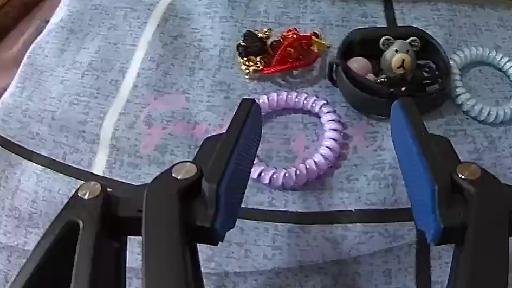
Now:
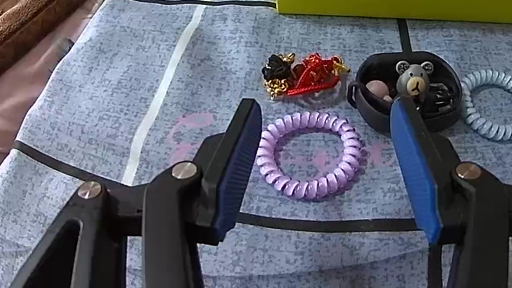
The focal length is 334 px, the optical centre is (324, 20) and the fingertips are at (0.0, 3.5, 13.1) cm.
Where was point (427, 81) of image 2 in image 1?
[414, 58]
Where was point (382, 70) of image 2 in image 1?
[365, 46]
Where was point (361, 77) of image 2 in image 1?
[342, 54]
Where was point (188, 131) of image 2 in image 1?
[160, 114]
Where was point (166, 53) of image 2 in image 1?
[137, 31]
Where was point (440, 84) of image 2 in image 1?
[427, 62]
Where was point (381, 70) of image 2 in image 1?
[363, 46]
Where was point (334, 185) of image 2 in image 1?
[314, 172]
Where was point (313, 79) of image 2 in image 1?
[291, 56]
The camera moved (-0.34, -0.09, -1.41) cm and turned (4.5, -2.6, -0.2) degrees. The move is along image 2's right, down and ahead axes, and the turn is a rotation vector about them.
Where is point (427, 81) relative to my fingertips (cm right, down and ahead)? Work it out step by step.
In image 1: (414, 58)
Lens distortion: small
With the camera's turn undone = (414, 58) rotated by (-4.5, 2.6, 0.2) degrees = (432, 86)
Disparity in x = 432 - 427 = 5 px, too small to triangulate
Depth by eye ≈ 18.8 cm
Right of the camera ≈ 6.1 cm
Down from the camera ≈ 3.6 cm
Offset = (right, down, depth) - fingertips = (6.1, 3.6, 18.8) - (0.0, 3.5, 13.1) = (6.1, 0.1, 5.7) cm
Between the fingers? no
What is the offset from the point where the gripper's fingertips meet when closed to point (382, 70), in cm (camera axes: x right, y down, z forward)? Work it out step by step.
In image 1: (365, 46)
Lens distortion: small
With the camera's turn undone = (365, 46) rotated by (-4.5, 2.6, 0.2) degrees = (381, 73)
Disparity in y = 73 - 70 = 3 px, too small to triangulate
Depth by eye ≈ 19.3 cm
Right of the camera = (x - centre x) * depth / focal length = (382 - 324) * 19.3 / 334 = 3.4 cm
Down from the camera = (y - centre y) * depth / focal length = (70 - 20) * 19.3 / 334 = 2.9 cm
Offset = (right, down, depth) - fingertips = (3.4, 2.9, 19.3) - (0.0, 3.5, 13.1) = (3.4, -0.6, 6.2) cm
Between the fingers? no
